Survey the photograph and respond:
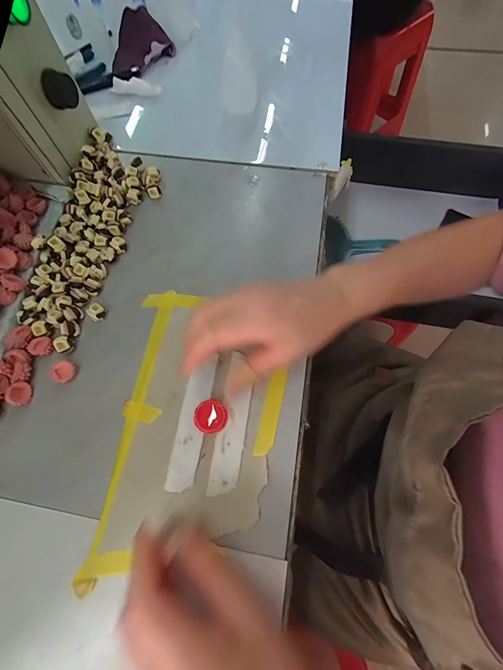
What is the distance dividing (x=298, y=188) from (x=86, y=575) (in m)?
0.424

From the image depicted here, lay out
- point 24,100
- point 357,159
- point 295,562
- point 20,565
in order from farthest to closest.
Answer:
point 357,159 → point 295,562 → point 24,100 → point 20,565

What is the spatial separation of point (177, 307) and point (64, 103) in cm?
23.9

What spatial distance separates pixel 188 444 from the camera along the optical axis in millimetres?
247

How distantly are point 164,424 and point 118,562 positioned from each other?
0.104m

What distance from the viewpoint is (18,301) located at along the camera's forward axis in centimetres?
29.1

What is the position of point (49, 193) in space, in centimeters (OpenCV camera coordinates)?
(-22.6, -15.9, 32.3)

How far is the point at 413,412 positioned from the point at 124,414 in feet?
0.790

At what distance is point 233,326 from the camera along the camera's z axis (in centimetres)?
20.8

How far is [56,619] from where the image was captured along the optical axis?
0.213 metres

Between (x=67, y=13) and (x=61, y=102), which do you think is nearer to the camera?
(x=61, y=102)

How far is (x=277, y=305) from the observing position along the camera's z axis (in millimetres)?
211

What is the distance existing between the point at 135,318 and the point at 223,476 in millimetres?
174

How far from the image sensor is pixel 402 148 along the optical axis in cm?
65.3

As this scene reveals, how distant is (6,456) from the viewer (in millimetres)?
253

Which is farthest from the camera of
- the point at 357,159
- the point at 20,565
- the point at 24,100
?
the point at 357,159

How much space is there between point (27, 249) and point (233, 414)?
10.81 inches

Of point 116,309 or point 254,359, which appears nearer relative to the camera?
point 254,359

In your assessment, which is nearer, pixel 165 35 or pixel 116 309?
pixel 116 309

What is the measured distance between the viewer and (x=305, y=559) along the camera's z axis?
1.313 ft

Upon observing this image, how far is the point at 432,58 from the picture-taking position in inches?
49.83

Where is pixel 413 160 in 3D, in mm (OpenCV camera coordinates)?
(379, -409, 674)

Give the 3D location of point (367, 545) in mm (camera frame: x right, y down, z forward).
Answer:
(127, 229, 314)
